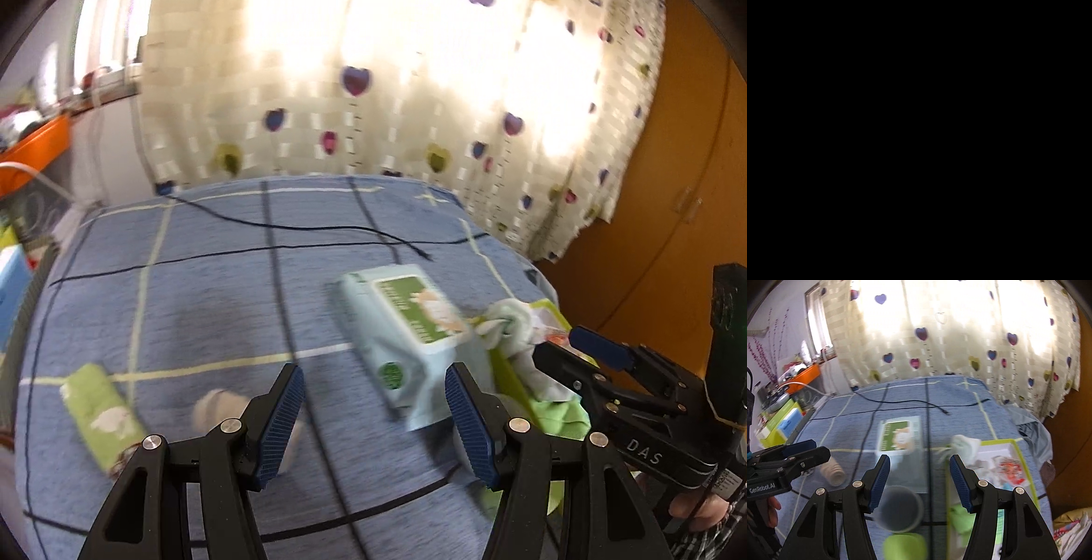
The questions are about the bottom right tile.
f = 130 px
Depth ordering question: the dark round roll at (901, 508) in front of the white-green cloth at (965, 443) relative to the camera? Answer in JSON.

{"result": true}

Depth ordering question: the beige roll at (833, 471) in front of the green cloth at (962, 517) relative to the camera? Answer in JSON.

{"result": false}

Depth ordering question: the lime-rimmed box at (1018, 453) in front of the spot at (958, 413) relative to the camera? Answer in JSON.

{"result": true}

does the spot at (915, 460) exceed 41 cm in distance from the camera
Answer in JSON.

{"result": false}

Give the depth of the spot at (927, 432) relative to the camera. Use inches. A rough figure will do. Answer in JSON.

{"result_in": 13}

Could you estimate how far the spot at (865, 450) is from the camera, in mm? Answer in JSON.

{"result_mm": 299}

